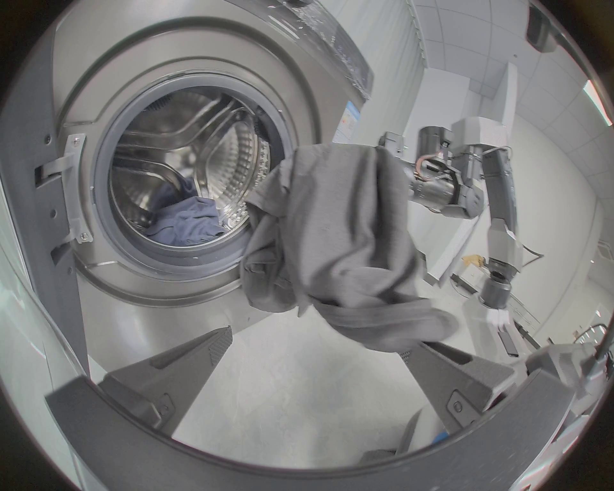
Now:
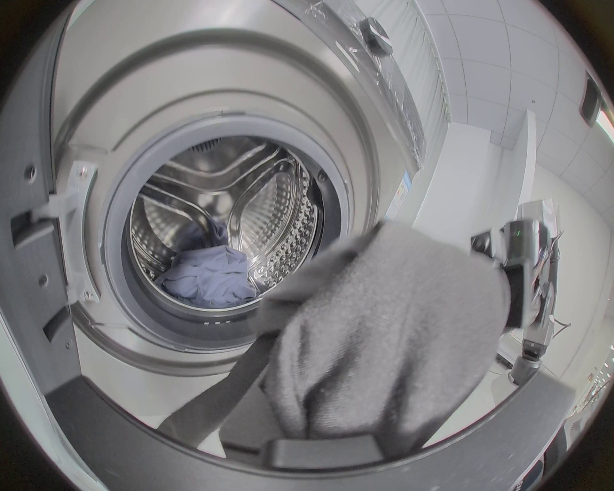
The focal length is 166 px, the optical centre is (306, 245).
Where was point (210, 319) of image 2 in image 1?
[188, 254]
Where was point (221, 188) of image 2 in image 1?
[184, 144]
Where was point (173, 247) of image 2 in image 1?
[149, 209]
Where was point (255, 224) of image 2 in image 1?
[224, 177]
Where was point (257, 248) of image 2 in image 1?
[228, 198]
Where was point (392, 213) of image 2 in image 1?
[341, 140]
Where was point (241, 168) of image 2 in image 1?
[200, 123]
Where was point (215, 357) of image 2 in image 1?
[194, 288]
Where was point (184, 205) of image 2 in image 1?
[153, 166]
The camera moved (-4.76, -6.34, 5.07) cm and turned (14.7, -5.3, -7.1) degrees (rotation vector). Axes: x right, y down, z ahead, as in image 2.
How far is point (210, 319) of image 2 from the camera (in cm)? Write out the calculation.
Match in image 1: (188, 254)
Lens distortion: too large to triangulate
Depth by eye ≈ 25.7 cm
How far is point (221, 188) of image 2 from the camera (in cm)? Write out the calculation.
Match in image 1: (184, 144)
Lens distortion: too large to triangulate
Depth by eye ≈ 36.4 cm
